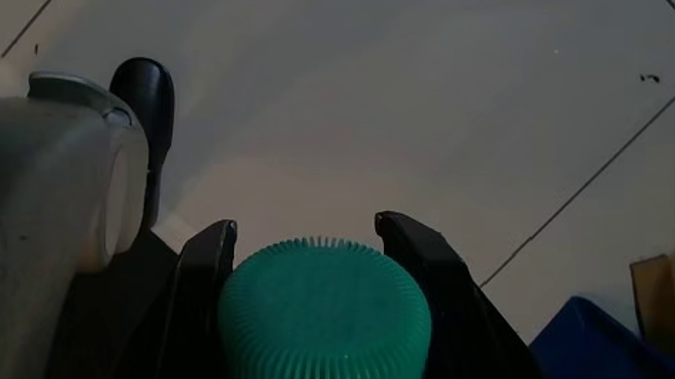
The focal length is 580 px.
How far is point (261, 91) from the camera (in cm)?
60.9
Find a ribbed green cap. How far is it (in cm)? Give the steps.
Location: (324, 346)
Edges: (223, 349), (428, 349)
Size in pixels = 428 − 223 = 205 px
Real size ≈ 2.5 cm
Distance = focal length × real size ÷ size in pixels = 580 × 2.5 ÷ 205 = 7.1 cm
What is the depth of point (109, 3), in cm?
59.5
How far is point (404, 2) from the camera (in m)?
0.596
